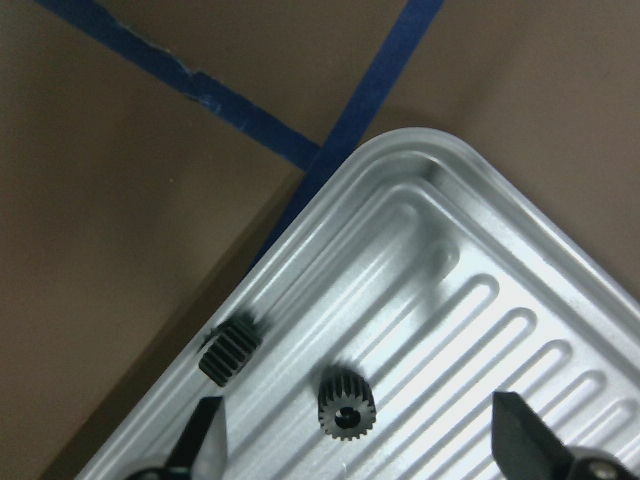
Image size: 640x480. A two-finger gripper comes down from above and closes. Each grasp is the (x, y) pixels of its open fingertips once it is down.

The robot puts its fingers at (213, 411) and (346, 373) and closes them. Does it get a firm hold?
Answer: No

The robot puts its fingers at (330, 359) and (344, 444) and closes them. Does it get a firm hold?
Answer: Yes

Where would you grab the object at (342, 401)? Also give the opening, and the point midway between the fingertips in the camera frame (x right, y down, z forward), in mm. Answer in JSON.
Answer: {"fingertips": [[291, 405], [403, 397]], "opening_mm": 43, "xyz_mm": [10, 62, 179]}

